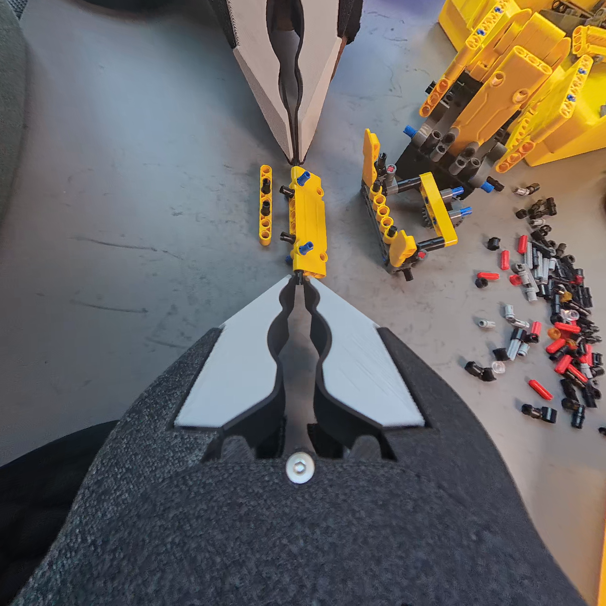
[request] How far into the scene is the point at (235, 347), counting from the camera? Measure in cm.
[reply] 8.6cm.
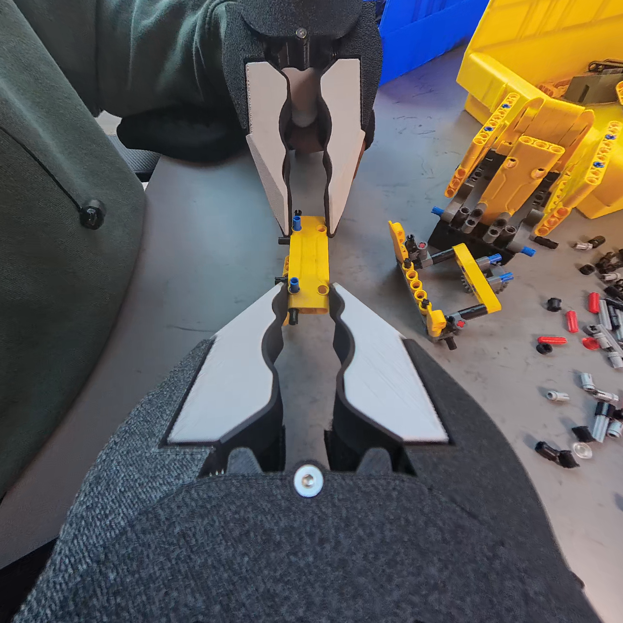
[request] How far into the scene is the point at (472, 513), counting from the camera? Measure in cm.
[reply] 5.0cm.
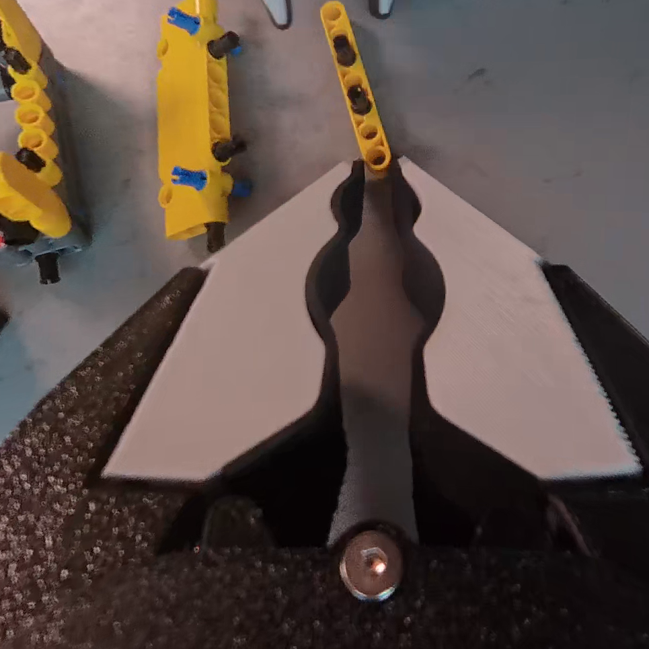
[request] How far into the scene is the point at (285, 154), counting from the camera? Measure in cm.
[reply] 15.9cm.
